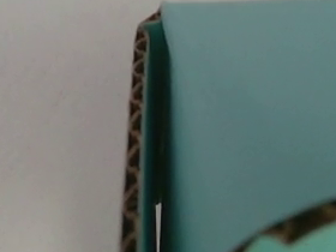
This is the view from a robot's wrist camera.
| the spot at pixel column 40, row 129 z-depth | 5.8 in. |
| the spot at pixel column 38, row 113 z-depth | 5.8 in. |
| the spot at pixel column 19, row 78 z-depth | 5.7 in. |
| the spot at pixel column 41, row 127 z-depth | 5.8 in. |
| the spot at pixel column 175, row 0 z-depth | 5.8 in. |
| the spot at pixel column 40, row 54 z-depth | 5.7 in. |
